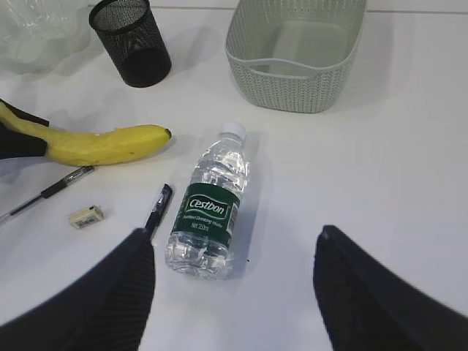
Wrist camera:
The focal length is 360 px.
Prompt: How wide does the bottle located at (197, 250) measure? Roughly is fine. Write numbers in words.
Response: Six centimetres.

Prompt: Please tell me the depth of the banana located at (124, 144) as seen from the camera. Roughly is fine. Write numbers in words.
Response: Forty-four centimetres.

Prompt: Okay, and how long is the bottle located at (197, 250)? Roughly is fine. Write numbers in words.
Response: Seventeen centimetres.

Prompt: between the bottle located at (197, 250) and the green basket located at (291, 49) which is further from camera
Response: The green basket.

